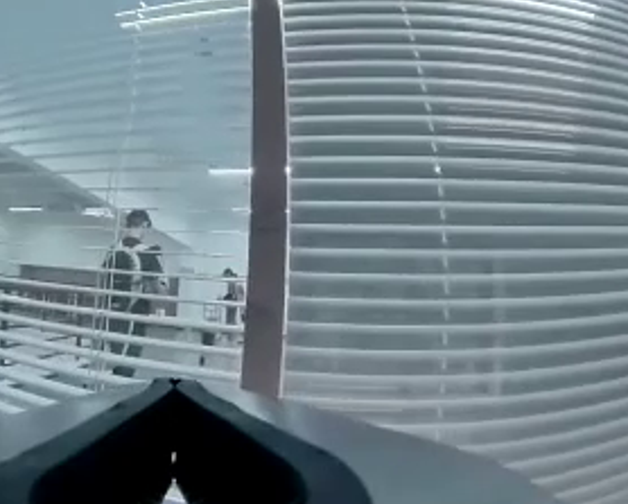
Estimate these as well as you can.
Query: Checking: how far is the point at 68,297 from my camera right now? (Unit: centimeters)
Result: 29
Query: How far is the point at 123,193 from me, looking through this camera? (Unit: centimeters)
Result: 30
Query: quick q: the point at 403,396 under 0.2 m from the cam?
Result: no
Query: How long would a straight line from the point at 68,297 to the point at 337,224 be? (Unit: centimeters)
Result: 27
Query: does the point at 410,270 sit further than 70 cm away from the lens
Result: no
